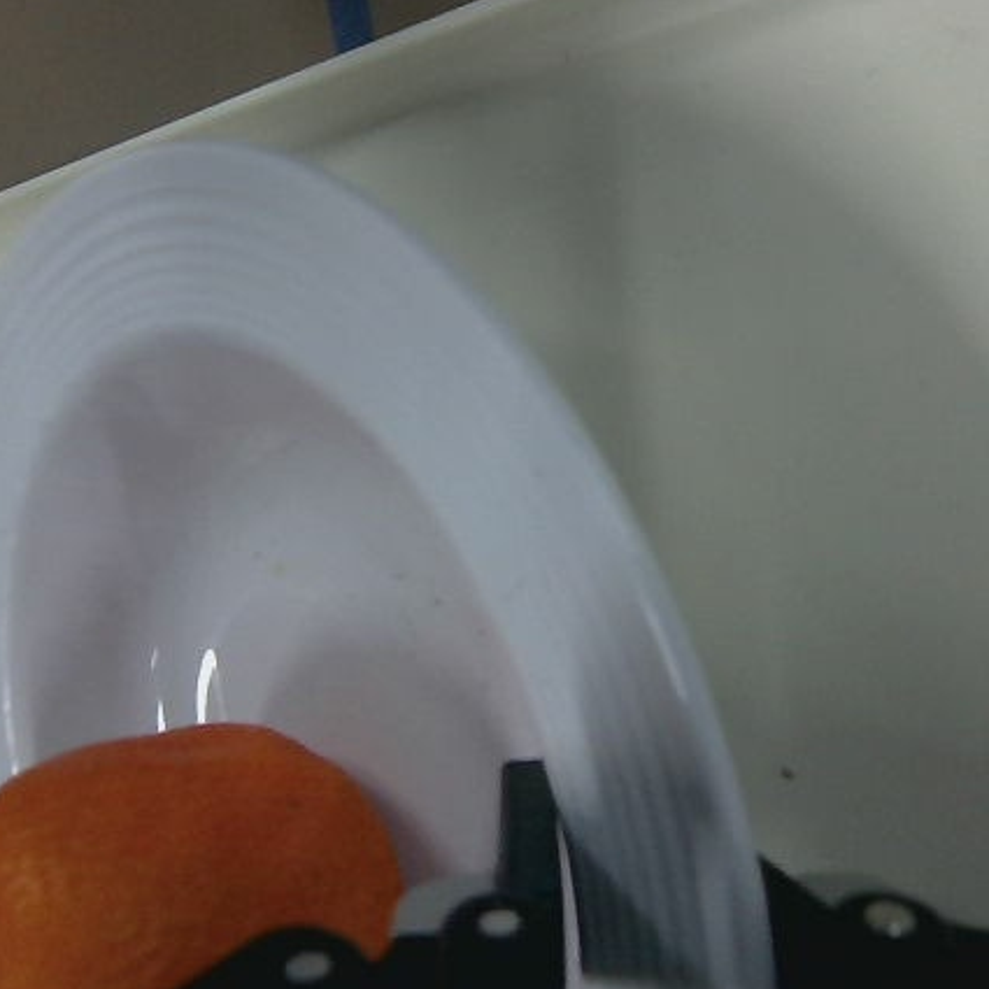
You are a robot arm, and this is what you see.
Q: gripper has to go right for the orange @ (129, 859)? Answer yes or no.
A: No
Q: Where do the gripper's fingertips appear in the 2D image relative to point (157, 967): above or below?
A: In the 2D image, the gripper's fingertips are above point (157, 967).
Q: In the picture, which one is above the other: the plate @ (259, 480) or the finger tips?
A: In the picture, the plate @ (259, 480) is above the finger tips.
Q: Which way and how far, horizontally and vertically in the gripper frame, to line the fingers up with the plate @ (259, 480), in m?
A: You'd move 0.058 m to the left and 0.046 m up.
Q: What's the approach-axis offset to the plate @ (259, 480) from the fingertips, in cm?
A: The plate @ (259, 480): 4.0 cm.
